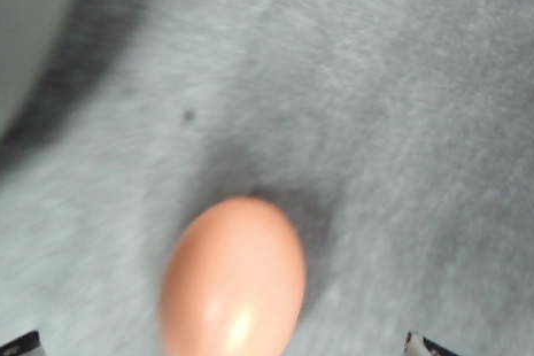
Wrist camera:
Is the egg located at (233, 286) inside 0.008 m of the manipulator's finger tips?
no

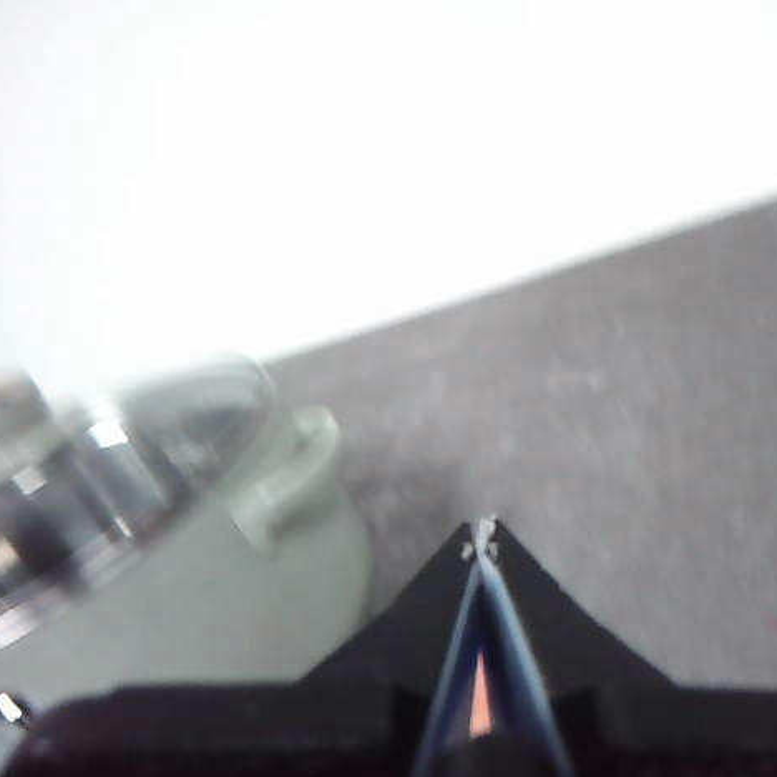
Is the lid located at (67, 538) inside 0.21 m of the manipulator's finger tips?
no

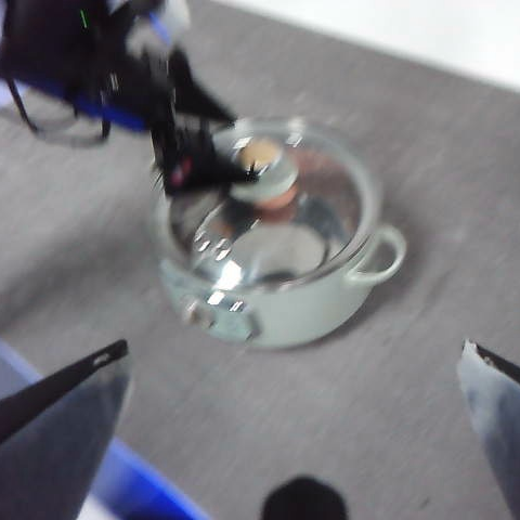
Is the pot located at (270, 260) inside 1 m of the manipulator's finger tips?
yes

